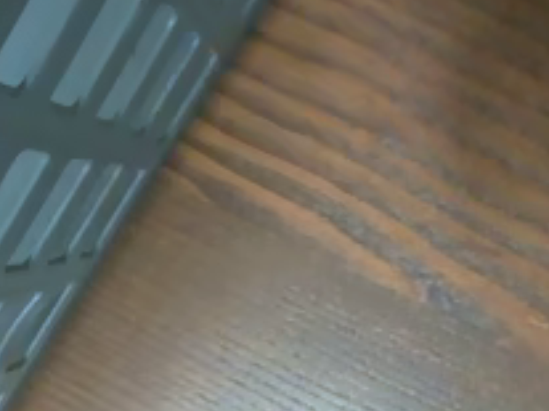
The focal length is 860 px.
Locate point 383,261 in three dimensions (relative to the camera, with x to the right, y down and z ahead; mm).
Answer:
(35, 18, 270)

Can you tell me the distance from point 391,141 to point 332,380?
0.08 m

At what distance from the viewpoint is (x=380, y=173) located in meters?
0.27

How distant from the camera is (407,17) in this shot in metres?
0.27

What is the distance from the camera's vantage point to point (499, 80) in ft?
0.87

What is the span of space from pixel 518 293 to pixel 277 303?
7.7cm

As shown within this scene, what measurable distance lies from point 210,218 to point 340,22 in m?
0.07

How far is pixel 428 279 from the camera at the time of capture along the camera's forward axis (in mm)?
266

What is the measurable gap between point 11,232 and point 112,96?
3.4cm

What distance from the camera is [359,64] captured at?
0.908 feet

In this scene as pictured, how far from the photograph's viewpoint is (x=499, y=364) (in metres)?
0.26

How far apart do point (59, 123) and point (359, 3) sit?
0.14m

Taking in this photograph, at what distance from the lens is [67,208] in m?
0.20

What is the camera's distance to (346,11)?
27.9 centimetres

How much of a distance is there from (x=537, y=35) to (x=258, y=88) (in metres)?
0.09

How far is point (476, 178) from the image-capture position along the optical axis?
26.6cm

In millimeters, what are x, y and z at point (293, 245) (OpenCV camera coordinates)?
(7, 13, 277)

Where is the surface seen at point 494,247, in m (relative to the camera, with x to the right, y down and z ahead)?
(0.069, 0.013, 0.263)
